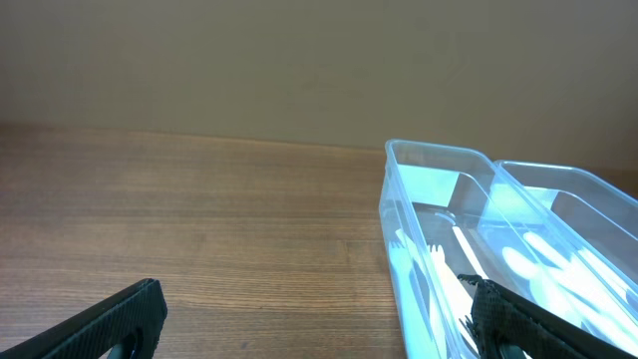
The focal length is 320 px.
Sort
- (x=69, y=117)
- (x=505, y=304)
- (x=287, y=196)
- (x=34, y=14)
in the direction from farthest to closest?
(x=69, y=117), (x=34, y=14), (x=287, y=196), (x=505, y=304)

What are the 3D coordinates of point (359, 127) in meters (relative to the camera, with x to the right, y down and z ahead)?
(0.075, -0.101, 0.615)

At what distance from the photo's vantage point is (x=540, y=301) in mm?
329

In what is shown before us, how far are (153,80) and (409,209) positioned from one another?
1.604ft

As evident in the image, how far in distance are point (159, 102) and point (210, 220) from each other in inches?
11.67

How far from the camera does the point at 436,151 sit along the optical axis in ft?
1.40

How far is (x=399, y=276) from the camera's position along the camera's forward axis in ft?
1.08

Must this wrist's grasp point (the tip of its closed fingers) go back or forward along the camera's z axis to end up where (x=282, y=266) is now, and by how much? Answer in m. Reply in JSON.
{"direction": "forward", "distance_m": 0.244}

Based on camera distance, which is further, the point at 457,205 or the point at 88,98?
the point at 88,98

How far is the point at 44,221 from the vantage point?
0.35 meters

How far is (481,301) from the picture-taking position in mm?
90

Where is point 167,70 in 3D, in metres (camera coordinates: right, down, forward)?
(-0.255, -0.185, 0.540)

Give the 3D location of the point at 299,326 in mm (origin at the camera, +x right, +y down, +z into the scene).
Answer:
(-18, 127, 281)

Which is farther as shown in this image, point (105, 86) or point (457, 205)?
point (105, 86)

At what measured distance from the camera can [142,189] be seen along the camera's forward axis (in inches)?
16.88

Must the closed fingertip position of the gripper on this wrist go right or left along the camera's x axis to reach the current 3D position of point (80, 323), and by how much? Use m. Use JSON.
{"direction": "left", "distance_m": 0.049}

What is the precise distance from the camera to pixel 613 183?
63.1 cm

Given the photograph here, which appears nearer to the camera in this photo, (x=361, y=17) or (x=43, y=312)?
(x=43, y=312)

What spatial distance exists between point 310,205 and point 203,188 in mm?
150

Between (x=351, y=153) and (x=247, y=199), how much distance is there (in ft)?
0.81

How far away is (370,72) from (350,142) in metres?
0.14

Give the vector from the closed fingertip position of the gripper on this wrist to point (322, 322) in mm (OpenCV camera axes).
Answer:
(3, 92, 191)

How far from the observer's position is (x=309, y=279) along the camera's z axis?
0.33 m

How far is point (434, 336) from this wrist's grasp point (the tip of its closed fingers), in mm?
163

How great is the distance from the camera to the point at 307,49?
1.765 ft

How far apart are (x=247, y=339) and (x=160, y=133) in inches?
18.02

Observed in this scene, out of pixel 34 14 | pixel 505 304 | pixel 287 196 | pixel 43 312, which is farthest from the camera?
pixel 34 14
